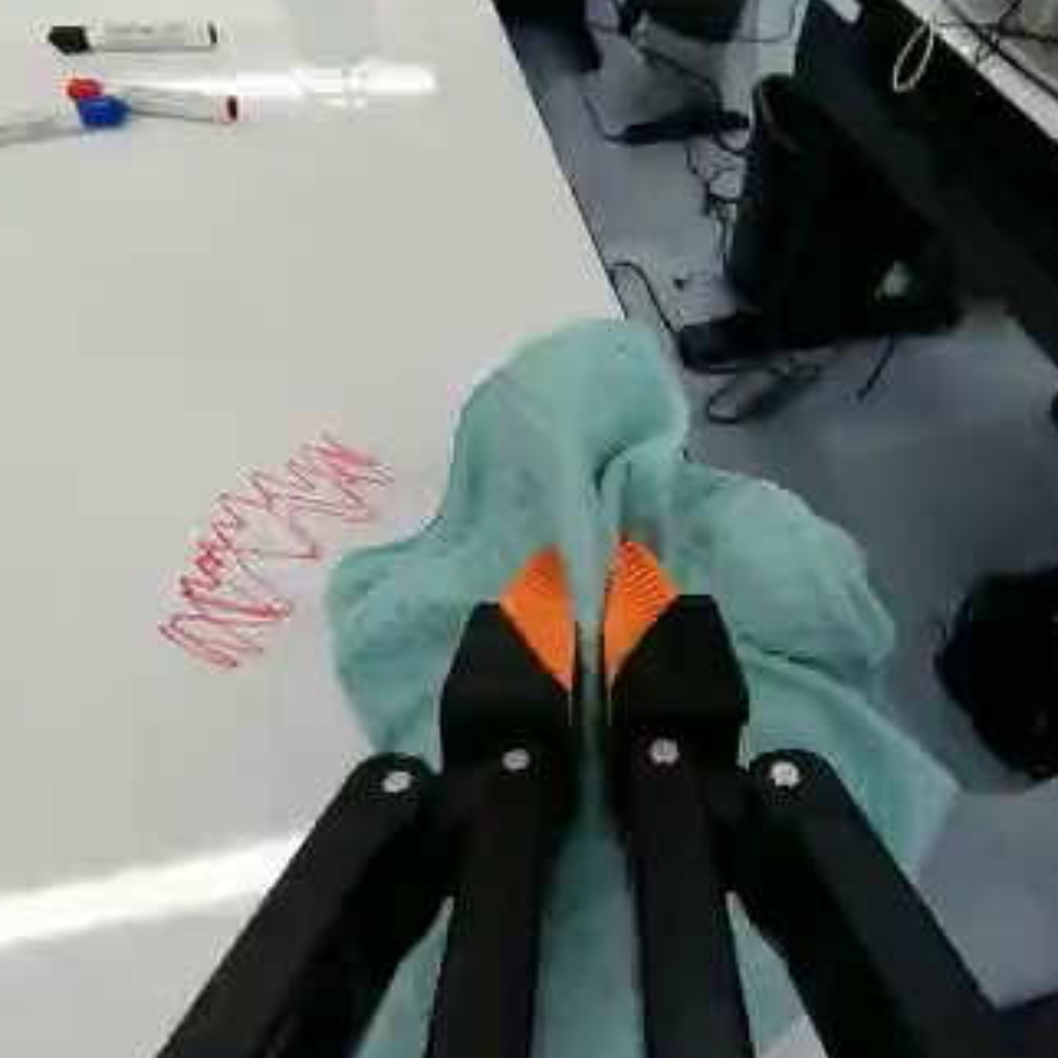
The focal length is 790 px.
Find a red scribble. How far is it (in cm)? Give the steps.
Position in the image: (257, 527)
Edges: (175, 647), (350, 446)
Size in pixels = √((350 − 175)² + (647 − 446)²) = 267 px
Actual size ≈ 11.4 cm
Distance = focal length × actual size ÷ size in pixels = 790 × 11.4 ÷ 267 = 33.7 cm
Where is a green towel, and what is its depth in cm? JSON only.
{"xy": [570, 461], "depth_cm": 20.6}
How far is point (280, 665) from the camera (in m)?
0.31
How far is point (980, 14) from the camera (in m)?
0.69
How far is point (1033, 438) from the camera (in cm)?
144.8
